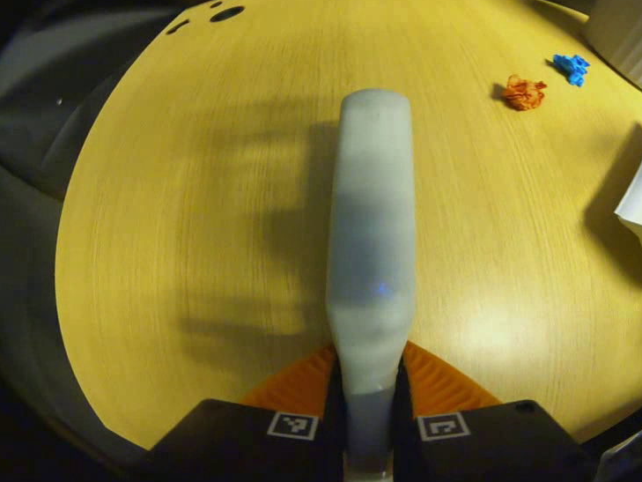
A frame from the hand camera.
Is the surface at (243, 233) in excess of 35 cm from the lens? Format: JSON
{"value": false}

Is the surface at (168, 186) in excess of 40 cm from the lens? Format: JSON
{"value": false}

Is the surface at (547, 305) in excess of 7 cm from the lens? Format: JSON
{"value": true}

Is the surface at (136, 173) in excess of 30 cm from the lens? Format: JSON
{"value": false}

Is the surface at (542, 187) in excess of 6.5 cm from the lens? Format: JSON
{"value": true}

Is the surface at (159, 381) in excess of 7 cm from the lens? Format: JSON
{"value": true}

